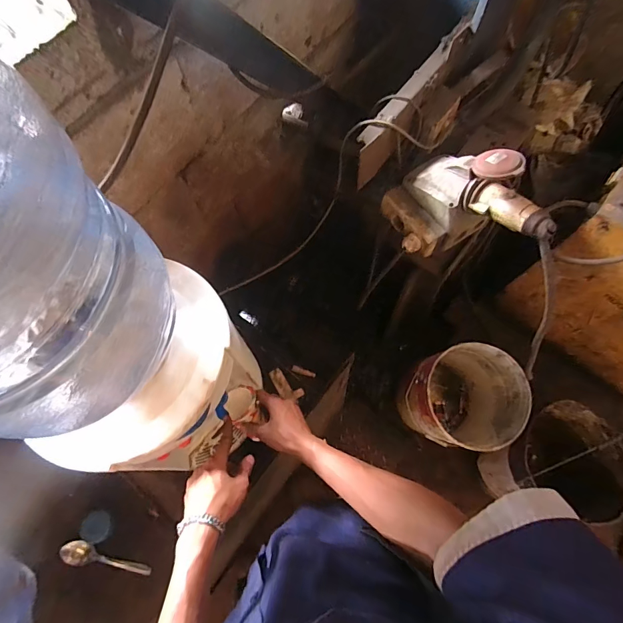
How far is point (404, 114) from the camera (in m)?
0.691
